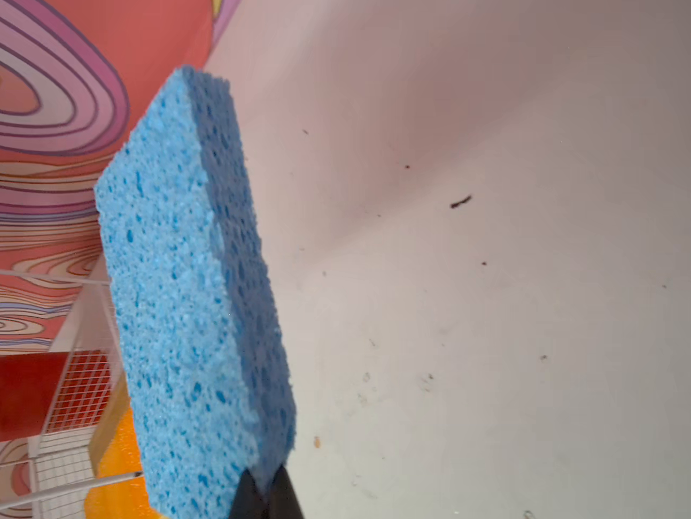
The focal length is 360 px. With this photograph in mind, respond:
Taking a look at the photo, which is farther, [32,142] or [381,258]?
[32,142]

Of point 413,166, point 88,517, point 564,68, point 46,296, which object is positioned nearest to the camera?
point 564,68

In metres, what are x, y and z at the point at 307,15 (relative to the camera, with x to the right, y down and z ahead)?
(-0.036, -0.191, 0.314)

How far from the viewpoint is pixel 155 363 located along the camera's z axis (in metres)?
0.10

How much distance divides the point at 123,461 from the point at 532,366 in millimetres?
400

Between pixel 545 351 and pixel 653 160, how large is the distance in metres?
0.09

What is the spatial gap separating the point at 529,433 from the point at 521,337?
44 mm

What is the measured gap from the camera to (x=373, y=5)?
279mm

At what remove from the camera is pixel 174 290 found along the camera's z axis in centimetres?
9.5

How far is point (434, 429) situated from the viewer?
0.22 metres

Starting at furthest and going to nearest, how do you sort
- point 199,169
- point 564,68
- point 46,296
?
point 46,296 → point 564,68 → point 199,169

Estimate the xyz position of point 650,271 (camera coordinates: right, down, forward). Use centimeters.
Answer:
(12.3, 0.6, 18.6)

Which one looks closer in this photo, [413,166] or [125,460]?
[413,166]

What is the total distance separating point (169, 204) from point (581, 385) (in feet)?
0.64

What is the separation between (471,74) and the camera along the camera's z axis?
236 mm

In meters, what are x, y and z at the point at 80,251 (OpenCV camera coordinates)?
(-0.454, -0.014, 0.534)

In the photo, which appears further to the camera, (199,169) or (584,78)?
(584,78)

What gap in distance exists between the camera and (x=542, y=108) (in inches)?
8.46

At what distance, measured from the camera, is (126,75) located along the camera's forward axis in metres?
0.39

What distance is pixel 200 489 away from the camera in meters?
0.09

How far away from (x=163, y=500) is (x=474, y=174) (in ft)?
0.70

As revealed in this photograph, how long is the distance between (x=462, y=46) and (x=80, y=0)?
0.36m

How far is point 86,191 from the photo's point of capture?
0.46 meters
